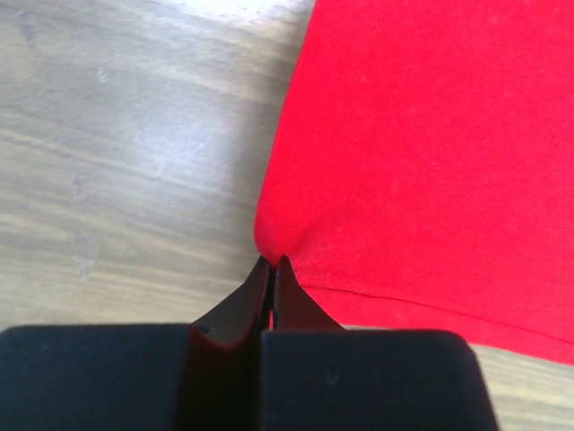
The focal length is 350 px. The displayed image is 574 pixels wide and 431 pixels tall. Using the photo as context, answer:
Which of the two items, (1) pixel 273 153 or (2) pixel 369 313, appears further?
(2) pixel 369 313

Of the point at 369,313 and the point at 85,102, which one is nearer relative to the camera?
the point at 85,102

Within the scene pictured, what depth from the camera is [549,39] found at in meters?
0.12

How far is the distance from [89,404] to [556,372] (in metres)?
0.26

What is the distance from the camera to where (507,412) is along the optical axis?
0.22m

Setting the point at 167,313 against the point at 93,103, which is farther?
the point at 167,313

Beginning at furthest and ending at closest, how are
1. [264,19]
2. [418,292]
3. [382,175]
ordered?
[418,292], [382,175], [264,19]

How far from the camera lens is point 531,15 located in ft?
0.40

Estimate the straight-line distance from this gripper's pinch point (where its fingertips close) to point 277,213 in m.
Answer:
0.02

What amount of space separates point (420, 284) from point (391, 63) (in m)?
0.10

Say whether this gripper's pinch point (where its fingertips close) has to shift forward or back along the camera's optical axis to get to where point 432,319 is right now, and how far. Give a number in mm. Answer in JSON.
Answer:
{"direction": "forward", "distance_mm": 28}

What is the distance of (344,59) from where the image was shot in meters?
0.13

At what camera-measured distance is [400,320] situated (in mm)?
176

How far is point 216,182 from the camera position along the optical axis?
149 millimetres

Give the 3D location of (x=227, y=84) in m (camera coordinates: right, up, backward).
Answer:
(-0.023, 0.051, -0.132)

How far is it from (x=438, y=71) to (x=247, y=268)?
0.379 ft

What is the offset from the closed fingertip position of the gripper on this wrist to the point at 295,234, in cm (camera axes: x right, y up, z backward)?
(0.9, 1.2, -0.4)

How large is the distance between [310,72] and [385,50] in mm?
28

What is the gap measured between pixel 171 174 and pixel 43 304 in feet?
0.33

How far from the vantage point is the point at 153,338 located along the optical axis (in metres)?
0.03

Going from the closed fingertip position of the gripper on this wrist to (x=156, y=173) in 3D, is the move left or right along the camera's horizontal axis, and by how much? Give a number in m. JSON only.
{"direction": "left", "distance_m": 0.049}

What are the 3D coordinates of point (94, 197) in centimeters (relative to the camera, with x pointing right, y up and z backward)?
(-8.4, 1.0, -15.0)

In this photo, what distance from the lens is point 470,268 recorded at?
16.7cm

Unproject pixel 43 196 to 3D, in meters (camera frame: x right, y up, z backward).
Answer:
(-0.106, 0.010, -0.150)

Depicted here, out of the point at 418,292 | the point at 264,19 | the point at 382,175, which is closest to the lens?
the point at 264,19

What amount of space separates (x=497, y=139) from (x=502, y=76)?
2.4cm

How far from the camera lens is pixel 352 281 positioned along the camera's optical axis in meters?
0.17
